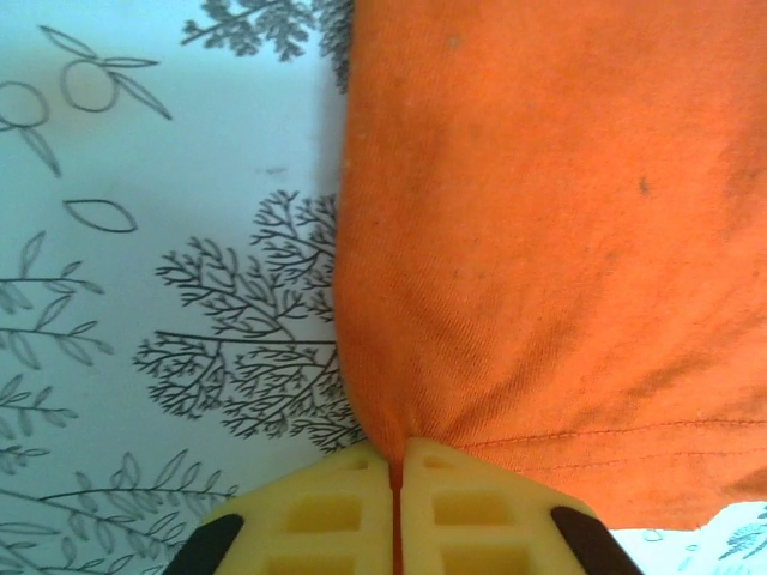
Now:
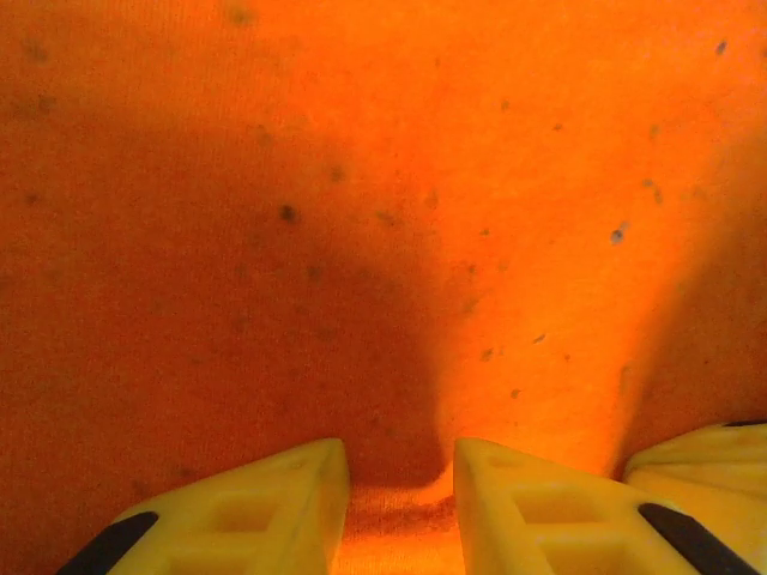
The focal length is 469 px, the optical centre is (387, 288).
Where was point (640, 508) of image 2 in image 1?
on the gripper
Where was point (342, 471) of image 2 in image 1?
moved
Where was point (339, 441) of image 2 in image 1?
moved
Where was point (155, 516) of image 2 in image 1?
on the gripper
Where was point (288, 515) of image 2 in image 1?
on the gripper
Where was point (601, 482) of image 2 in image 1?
on the gripper
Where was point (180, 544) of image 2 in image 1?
on the gripper
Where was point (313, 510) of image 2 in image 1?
on the gripper
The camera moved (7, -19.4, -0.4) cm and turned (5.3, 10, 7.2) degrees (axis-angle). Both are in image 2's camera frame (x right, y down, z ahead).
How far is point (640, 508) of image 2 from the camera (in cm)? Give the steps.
Match in image 1: it moves with the camera, so can't triangulate
Estimated depth: about 6.2 cm
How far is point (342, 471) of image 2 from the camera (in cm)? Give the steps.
Match in image 1: it moved, so can't triangulate
Estimated depth: about 9.2 cm
